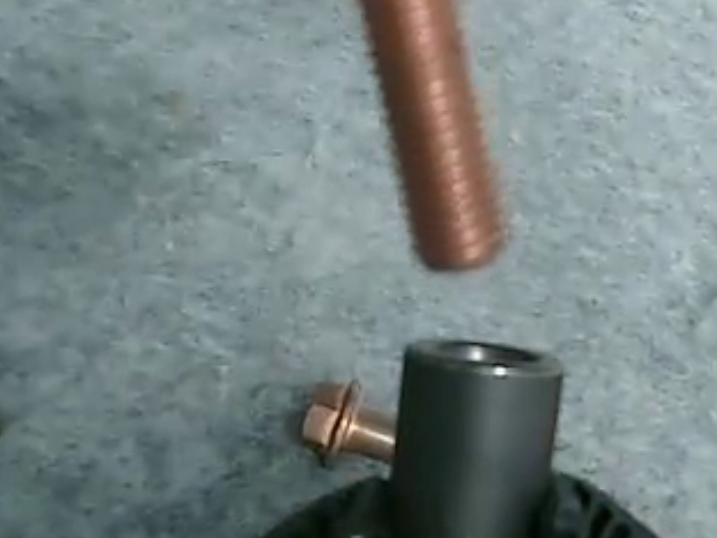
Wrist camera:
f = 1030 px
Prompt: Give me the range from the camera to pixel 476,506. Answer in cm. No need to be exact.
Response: Maybe 12 cm.

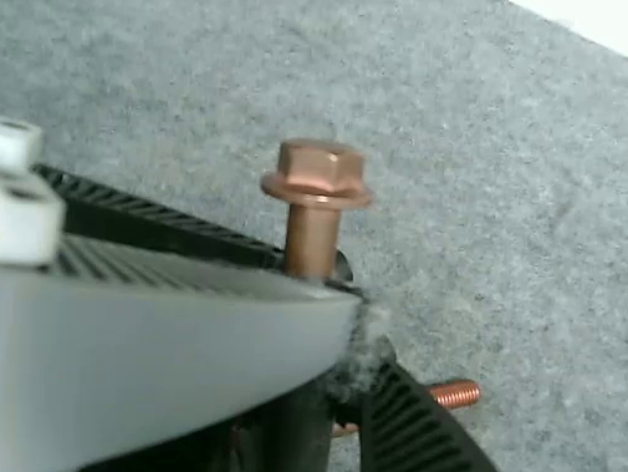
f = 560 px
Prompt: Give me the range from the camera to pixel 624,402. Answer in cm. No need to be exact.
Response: Maybe 21 cm.

